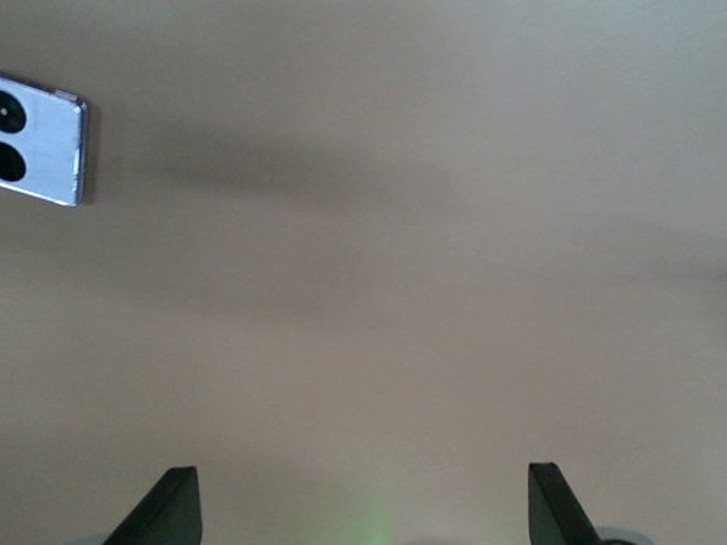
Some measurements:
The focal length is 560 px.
The sideways and vertical offset from the gripper's axis to the phone near (31, 124) is 26.1 cm left and 13.8 cm up.
Measured from the camera, the phone near (31, 124) is 40.9 cm away.
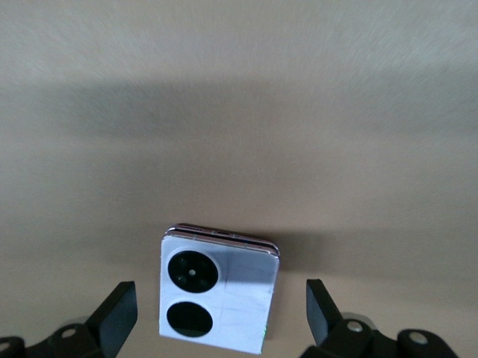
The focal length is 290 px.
Measured from the camera, the phone near (218, 275) is 17.8 cm away.
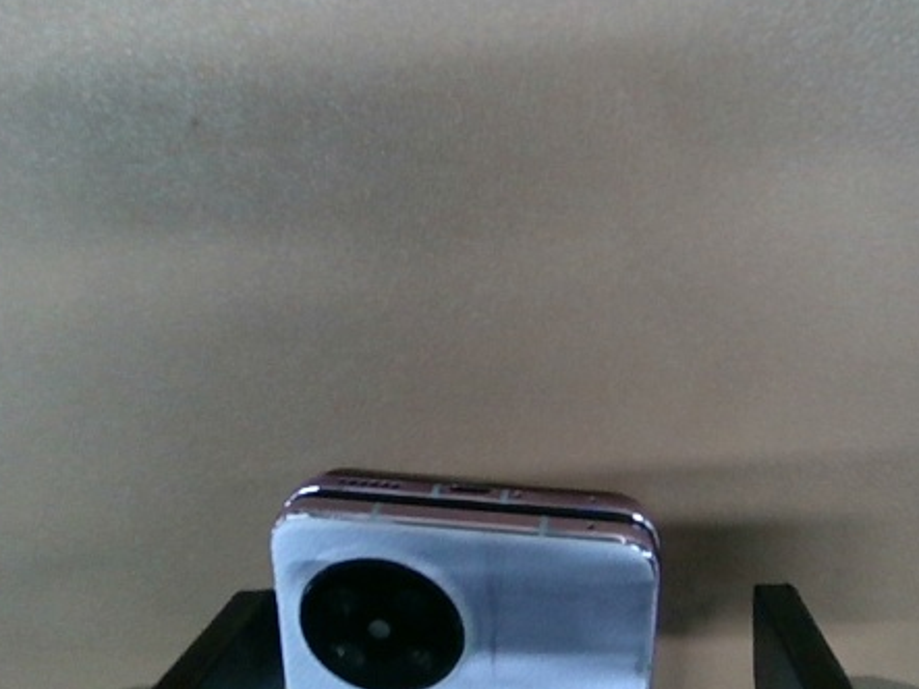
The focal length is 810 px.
Measured from the camera, the phone near (467, 621) is 14.8 cm away.
